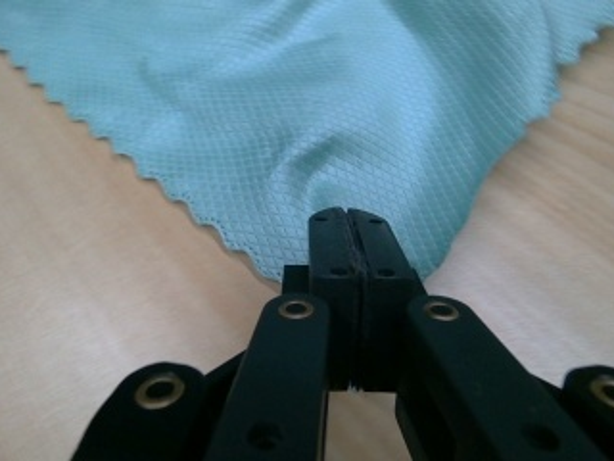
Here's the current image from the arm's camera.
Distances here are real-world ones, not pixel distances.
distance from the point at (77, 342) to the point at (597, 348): 0.14 meters.
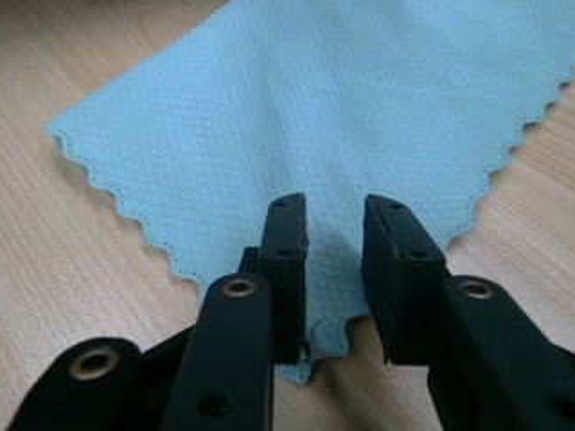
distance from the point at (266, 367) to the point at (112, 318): 0.07 meters.
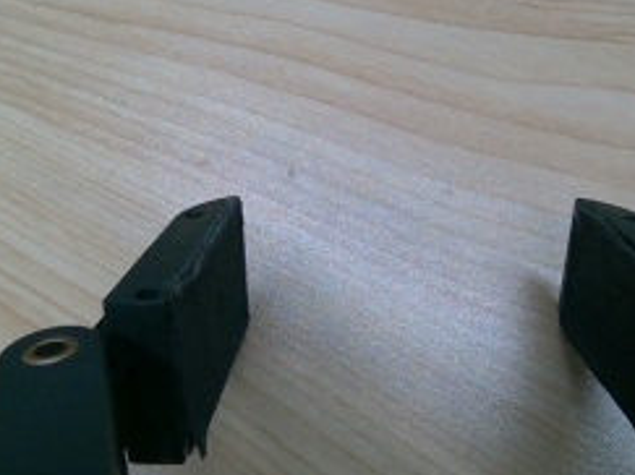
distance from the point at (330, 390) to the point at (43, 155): 0.08 meters.
